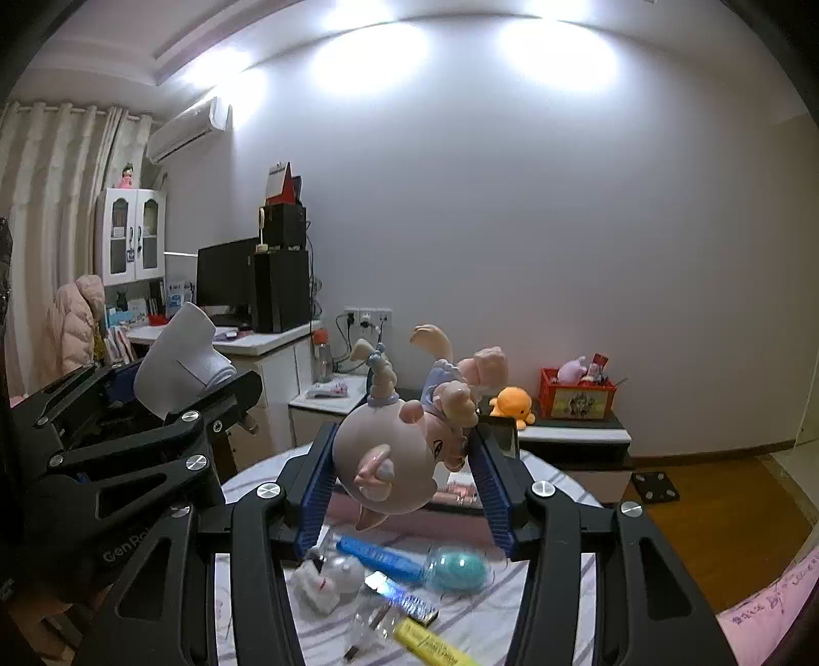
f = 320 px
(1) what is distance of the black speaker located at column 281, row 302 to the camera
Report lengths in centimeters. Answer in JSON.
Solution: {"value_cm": 129.2}
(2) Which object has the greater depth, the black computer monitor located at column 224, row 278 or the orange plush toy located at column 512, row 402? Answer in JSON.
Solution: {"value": "black computer monitor"}
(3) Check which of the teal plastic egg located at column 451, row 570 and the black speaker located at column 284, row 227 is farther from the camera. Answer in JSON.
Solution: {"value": "black speaker"}
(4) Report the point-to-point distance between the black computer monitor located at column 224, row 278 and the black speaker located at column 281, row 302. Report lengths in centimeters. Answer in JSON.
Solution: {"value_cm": 51.8}
